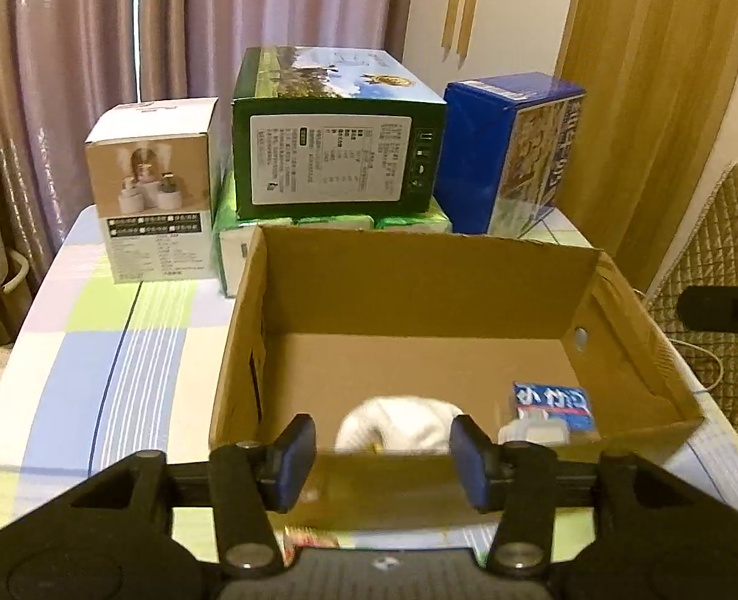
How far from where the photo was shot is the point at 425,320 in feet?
1.54

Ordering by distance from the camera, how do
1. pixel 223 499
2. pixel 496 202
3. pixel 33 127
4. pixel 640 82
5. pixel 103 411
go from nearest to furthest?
pixel 223 499
pixel 103 411
pixel 496 202
pixel 640 82
pixel 33 127

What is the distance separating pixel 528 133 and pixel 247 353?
1.341ft

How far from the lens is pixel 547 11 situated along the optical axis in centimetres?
62.5

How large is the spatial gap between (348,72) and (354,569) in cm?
50.4

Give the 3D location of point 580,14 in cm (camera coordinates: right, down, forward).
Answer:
(33.2, -46.0, 57.1)

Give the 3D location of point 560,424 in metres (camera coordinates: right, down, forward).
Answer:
(0.164, 0.106, 0.358)

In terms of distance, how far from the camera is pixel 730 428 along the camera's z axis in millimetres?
411

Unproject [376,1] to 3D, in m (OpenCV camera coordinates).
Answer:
(0.016, -0.925, 1.204)

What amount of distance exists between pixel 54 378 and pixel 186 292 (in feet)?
0.61

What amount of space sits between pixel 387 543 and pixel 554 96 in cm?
54.5

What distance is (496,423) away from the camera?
0.41m

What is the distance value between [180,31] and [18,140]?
0.64 m

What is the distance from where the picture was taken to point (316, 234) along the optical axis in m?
0.39

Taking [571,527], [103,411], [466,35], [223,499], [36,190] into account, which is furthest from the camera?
[36,190]

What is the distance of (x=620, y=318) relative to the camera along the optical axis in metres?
0.38

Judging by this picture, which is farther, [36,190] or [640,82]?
[36,190]

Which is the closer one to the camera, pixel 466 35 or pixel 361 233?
pixel 361 233

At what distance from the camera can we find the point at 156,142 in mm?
404

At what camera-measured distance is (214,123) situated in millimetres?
453

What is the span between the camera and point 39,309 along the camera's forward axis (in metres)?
0.45

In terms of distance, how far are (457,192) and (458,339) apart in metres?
0.18

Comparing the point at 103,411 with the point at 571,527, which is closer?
the point at 571,527
